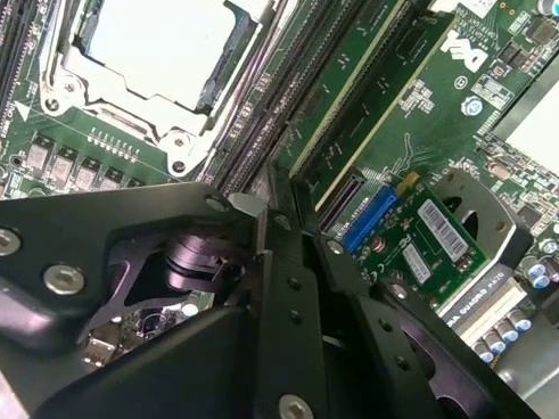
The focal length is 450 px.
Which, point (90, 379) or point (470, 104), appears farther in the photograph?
point (470, 104)

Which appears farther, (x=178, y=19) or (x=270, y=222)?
(x=178, y=19)

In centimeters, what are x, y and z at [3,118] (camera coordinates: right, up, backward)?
(-11.2, 3.7, -17.6)

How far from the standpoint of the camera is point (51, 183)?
192 millimetres

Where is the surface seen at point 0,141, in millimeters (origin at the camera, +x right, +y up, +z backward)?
(-117, 29, -181)

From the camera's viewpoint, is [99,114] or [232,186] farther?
[232,186]

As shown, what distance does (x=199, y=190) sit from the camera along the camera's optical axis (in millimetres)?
120

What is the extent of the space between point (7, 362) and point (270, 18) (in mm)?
141

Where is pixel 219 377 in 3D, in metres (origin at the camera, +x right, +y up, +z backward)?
(-0.010, -0.028, -0.073)

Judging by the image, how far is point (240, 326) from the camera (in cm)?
8.7

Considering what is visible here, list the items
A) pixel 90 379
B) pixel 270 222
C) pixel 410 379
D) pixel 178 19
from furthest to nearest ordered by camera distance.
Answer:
pixel 178 19 > pixel 270 222 > pixel 410 379 > pixel 90 379

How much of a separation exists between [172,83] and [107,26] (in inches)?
1.17

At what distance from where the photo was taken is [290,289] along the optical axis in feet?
0.314

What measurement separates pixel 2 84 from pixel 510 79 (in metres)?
0.202

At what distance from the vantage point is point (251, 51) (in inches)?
6.66

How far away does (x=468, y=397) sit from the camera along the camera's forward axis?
100 mm

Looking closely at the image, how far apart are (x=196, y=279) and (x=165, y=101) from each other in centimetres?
8.6

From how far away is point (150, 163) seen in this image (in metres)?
0.192

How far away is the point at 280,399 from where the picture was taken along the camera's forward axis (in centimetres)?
6.7

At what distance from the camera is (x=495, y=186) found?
211 millimetres

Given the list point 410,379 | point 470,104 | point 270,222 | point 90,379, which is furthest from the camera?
point 470,104

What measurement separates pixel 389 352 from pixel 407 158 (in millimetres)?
127

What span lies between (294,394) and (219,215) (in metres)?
0.056
